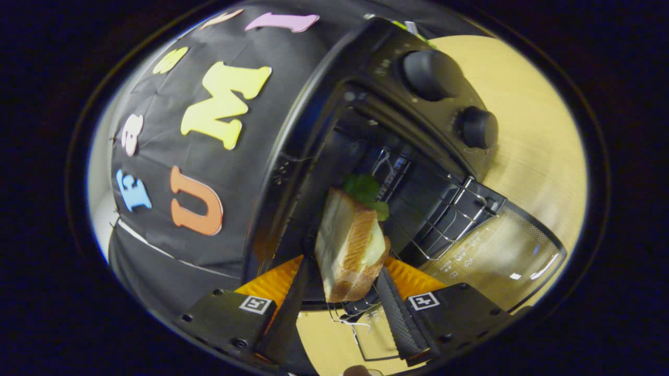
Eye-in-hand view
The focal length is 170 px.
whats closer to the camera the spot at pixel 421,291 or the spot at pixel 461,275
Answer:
spot at pixel 421,291
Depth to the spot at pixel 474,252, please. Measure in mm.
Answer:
120
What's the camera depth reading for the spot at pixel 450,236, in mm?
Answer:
155
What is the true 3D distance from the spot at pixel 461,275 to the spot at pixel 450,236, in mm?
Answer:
57
